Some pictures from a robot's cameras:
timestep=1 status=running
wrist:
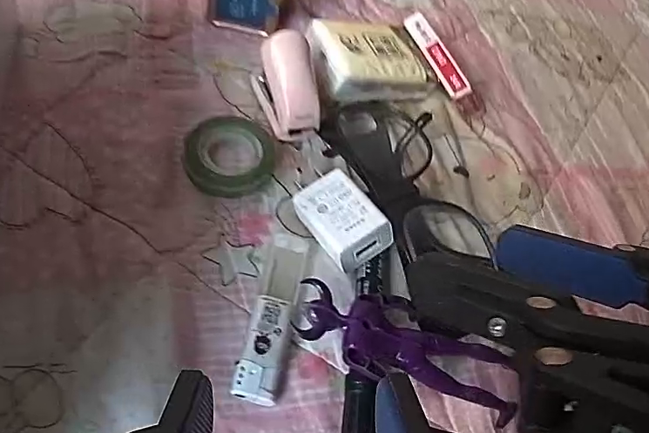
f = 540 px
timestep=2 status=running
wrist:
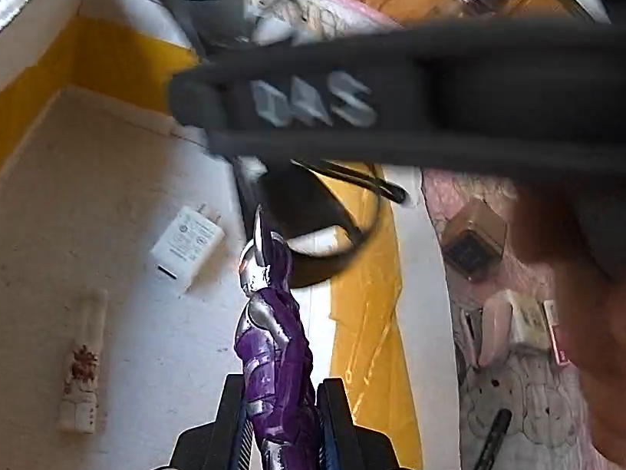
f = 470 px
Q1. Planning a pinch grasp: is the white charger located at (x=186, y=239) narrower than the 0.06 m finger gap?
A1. yes

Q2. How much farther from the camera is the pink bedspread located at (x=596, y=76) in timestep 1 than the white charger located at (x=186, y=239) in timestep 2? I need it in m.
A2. 0.144 m

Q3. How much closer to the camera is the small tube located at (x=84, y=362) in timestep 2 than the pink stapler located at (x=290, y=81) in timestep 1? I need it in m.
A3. 0.053 m

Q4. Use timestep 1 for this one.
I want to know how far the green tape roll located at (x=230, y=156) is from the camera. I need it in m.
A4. 0.283 m

